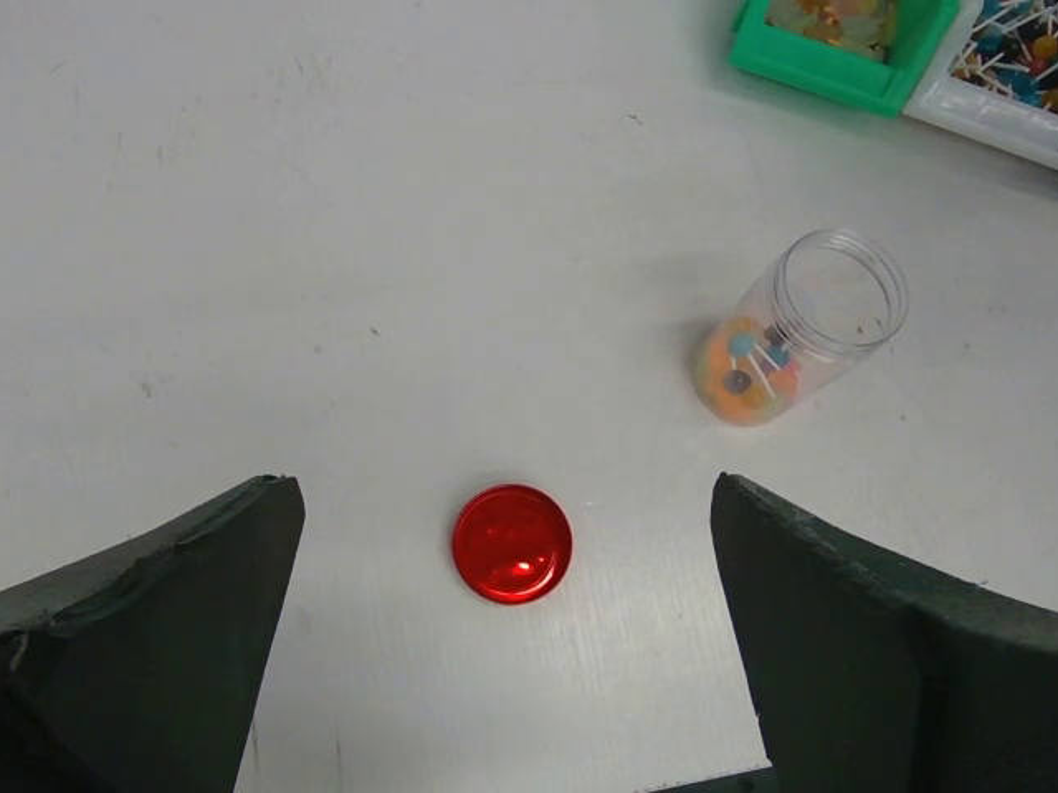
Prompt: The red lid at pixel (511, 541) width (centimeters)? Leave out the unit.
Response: 6.4

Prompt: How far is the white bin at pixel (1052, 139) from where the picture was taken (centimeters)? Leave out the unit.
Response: 47.2

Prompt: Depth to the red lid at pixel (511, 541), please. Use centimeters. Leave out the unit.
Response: 39.0

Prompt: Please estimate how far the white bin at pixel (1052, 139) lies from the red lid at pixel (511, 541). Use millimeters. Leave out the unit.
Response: 447

